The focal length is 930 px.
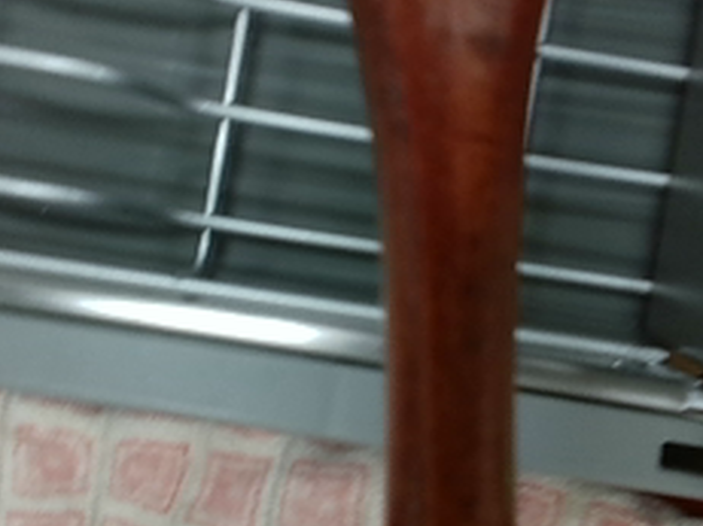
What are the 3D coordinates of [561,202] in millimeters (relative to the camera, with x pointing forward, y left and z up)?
(273, -62, 18)

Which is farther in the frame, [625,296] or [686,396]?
[625,296]

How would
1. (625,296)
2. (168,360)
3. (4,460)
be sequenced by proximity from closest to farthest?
(168,360)
(4,460)
(625,296)

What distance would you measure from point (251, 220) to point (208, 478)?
86mm

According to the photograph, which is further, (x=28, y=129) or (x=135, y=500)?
(x=28, y=129)

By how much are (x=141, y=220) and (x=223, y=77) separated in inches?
1.92

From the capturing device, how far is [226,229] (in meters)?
0.262

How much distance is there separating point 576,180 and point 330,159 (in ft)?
0.239

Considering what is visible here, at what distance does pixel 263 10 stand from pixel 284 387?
12.0 centimetres

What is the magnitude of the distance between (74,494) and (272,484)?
0.047 metres

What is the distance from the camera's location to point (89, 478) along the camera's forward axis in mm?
217

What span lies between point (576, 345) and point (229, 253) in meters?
0.104

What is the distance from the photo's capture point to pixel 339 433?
0.192 metres

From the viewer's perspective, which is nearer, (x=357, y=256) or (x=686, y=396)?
(x=686, y=396)

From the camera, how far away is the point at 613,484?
0.636ft

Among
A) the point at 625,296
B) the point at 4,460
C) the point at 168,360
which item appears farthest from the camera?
the point at 625,296

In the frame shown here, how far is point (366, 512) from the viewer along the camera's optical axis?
20.9cm

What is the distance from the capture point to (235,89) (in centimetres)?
26.2

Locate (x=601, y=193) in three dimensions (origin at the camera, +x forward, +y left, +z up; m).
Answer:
(0.272, -0.073, 0.021)

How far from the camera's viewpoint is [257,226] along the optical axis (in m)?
0.266

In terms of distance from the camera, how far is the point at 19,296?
0.190 metres

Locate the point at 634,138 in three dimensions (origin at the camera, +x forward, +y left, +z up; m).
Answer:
(0.272, -0.083, 0.037)

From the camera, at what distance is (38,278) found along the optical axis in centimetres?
19.4
